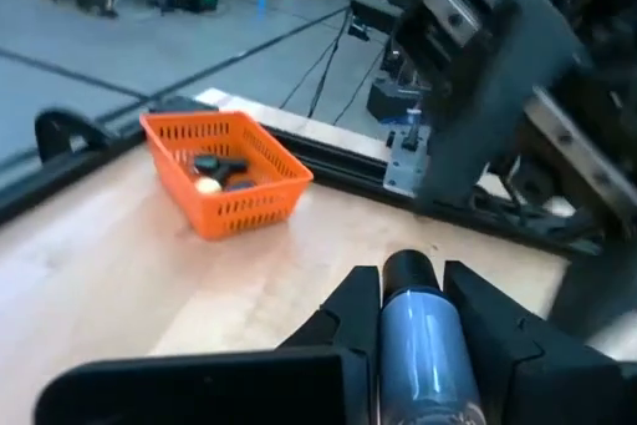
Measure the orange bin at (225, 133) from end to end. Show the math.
Physical span ≈ 12.1 cm
Edges: (162, 182), (284, 147)
Span in pixels = √((284 − 162)² + (182 − 147)²) = 127 px
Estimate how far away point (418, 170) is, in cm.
52.9
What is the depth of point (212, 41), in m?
3.464
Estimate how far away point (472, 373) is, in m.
0.070
